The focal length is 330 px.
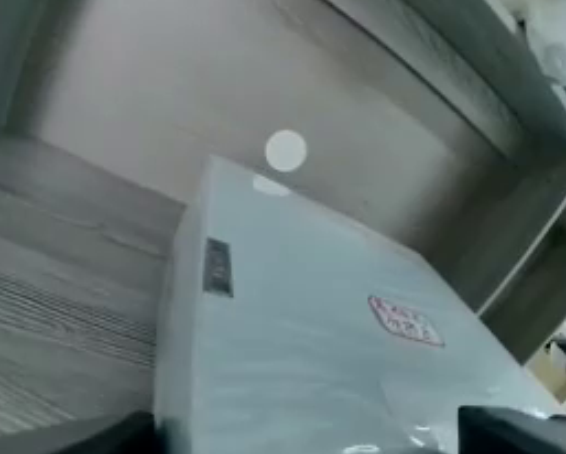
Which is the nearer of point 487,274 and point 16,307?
point 16,307

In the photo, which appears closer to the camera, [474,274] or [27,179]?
[27,179]

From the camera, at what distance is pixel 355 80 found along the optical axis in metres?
0.37

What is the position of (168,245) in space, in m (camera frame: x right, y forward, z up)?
(-0.112, 0.319, -0.017)

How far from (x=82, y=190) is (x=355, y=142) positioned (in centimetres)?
31.1

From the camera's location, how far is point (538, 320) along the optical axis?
0.50 metres

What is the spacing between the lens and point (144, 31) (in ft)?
1.03

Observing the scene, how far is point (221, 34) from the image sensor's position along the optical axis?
1.075 feet

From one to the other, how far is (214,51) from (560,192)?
445 mm

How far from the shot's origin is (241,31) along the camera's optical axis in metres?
0.33

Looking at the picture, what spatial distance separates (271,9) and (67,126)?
0.25 meters

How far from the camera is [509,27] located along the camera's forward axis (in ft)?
0.79

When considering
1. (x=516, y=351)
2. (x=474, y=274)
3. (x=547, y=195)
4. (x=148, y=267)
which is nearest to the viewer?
(x=148, y=267)

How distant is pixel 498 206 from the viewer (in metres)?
0.43

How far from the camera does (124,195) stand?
34.8cm

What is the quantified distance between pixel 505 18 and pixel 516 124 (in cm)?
22.1

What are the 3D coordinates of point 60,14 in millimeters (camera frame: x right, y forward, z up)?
(-230, 286, 221)
